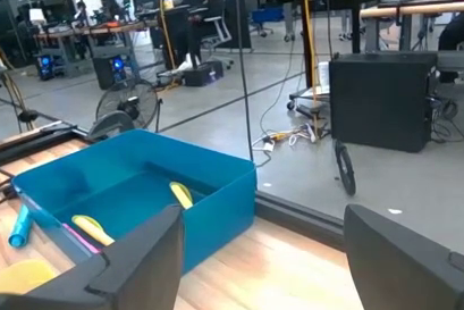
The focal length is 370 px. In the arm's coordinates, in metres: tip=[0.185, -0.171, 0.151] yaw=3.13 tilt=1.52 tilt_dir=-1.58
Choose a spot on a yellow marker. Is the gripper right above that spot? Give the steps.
Yellow marker: at (84, 221)
Where the gripper would land: below the image
Error right in the image ≈ -0.203 m
Error up in the image ≈ 0.271 m
Image right, in the arm's axes = (cos(yaw), sin(yaw)) = (cos(3.13), sin(3.13)) = (-1.000, 0.012)
Image up, in the arm's axes = (-sin(yaw), cos(yaw)) = (-0.012, -1.000)
Move = error right × image right + error up × image up = -0.203 × (-1.000, 0.012) + 0.271 × (-0.012, -1.000) = (0.200, -0.273) m
New position = tip + move = (0.185, -0.171) + (0.200, -0.273) = (0.385, -0.444) m
Length of the move = √(0.200² + (-0.273)²) = 0.338 m
Lined up (within 0.02 m)? 0.338 ≥ 0.02, so no
